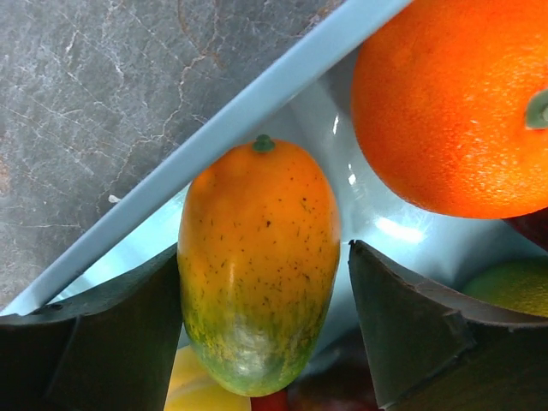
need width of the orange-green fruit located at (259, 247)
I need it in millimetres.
55 millimetres

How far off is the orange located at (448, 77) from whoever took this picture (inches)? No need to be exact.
3 inches

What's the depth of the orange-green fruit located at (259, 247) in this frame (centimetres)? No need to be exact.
10 centimetres

